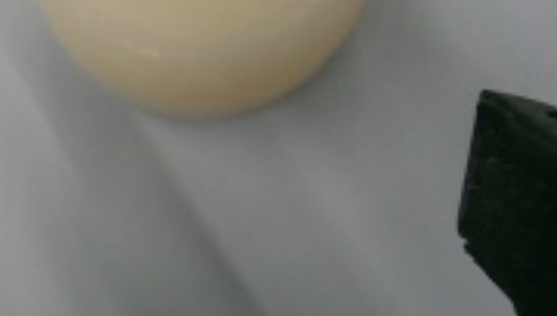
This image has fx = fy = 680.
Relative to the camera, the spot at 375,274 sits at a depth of 5.7 inches.
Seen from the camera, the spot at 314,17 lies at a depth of 4.8 inches.
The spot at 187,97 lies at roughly 4.8 inches from the camera.
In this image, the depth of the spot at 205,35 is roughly 4.6 inches.
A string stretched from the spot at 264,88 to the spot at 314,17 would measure 0.6 inches.
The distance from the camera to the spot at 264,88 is 4.9 inches.
